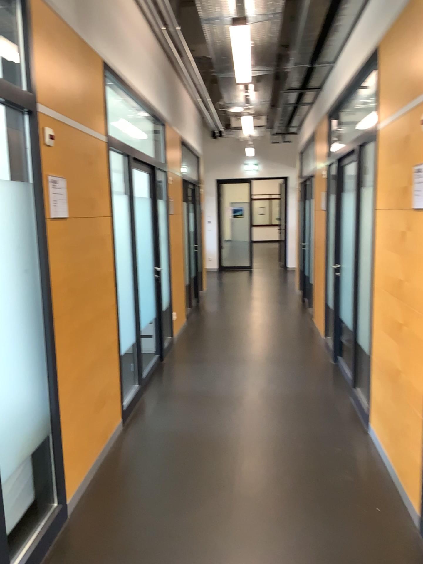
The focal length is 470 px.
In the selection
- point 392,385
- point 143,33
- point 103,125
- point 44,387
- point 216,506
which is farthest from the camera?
point 143,33

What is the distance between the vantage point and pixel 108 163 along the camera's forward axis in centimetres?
324

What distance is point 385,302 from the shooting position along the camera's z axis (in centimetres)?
285

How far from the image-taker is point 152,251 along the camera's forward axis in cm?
464

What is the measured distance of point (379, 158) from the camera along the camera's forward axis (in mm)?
2936

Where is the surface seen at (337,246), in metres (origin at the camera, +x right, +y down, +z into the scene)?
(1.30, -0.30, 4.83)

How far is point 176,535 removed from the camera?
2.32 metres

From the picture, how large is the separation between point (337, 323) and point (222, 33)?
3.10 m

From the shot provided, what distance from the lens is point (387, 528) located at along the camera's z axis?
233 centimetres

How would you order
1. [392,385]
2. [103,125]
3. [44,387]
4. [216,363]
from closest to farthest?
1. [44,387]
2. [392,385]
3. [103,125]
4. [216,363]

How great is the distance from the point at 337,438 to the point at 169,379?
1.79 meters

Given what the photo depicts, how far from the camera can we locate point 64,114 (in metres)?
2.49

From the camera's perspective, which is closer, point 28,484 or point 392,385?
point 28,484

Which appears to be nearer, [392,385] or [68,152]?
[68,152]

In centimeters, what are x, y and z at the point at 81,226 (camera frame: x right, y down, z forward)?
(-75, -28, 272)

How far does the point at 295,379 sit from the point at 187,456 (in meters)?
1.63

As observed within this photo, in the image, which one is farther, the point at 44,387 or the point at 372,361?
the point at 372,361

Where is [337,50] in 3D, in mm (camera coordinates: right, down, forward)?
(1132, -2015, 4195)

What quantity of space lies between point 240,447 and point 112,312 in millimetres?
1269

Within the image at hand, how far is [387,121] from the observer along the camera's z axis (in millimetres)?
2756

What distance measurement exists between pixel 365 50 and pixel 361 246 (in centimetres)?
151

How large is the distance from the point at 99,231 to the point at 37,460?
1395 mm

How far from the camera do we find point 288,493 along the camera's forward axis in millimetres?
2615
